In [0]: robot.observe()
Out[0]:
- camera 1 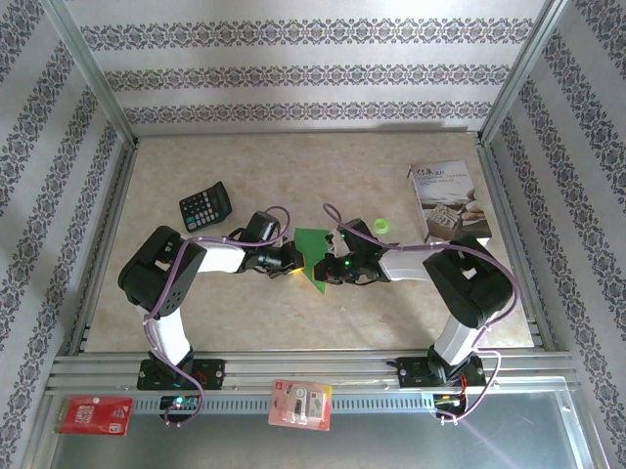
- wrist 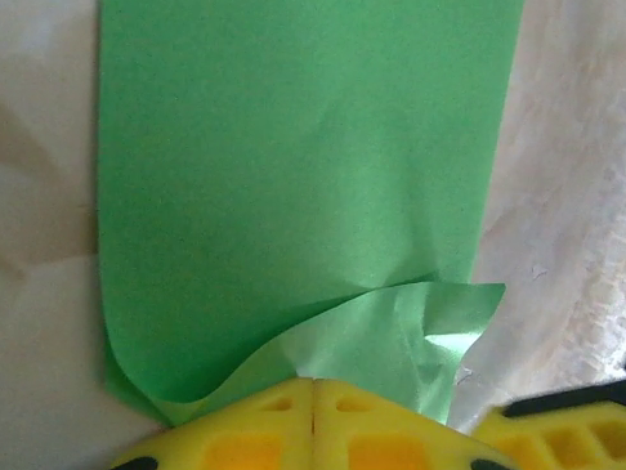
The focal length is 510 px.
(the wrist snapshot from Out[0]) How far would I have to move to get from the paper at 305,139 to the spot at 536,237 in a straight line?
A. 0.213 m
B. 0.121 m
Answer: B
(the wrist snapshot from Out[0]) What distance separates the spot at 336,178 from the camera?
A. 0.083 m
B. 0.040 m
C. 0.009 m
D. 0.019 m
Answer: A
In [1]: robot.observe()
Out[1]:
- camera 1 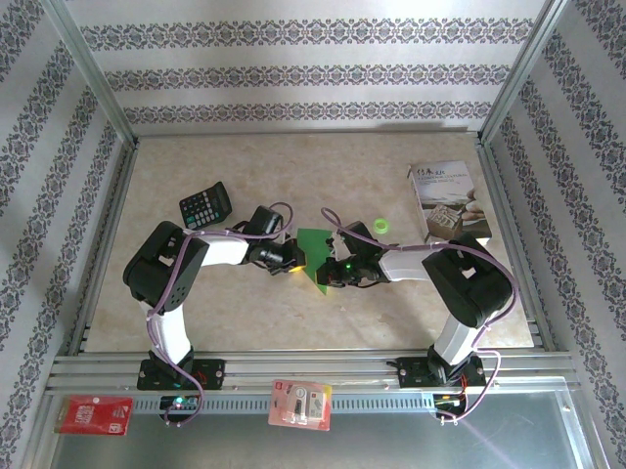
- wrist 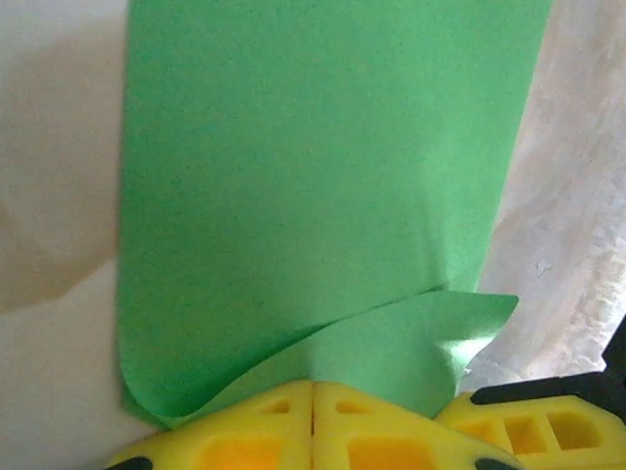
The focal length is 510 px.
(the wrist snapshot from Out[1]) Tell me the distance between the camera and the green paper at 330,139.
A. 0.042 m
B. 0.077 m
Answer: B
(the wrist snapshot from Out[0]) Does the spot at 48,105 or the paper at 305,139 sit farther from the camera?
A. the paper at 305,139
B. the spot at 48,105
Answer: A
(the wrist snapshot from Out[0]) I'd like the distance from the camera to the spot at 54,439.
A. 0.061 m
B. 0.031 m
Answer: A
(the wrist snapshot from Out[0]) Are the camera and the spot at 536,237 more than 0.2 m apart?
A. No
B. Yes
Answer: A
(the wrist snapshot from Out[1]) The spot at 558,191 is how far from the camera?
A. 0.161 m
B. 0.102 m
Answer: A
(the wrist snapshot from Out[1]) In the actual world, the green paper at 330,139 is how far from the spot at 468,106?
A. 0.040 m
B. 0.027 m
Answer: A
